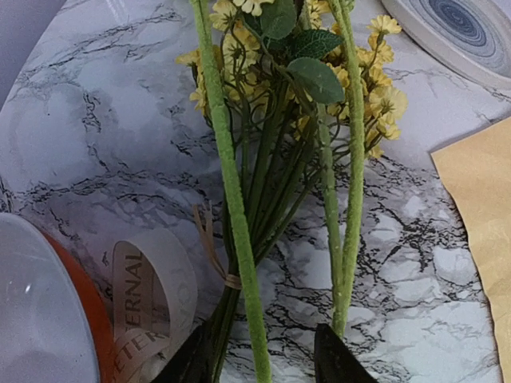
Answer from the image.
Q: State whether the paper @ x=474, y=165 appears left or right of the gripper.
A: Right.
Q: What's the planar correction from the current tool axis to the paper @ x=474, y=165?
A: The gripper should go 5.9 inches to the right and 1.8 inches up.
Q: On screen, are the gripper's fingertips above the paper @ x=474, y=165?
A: No.
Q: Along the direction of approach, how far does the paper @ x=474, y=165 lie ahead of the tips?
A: Still 3.2 inches.
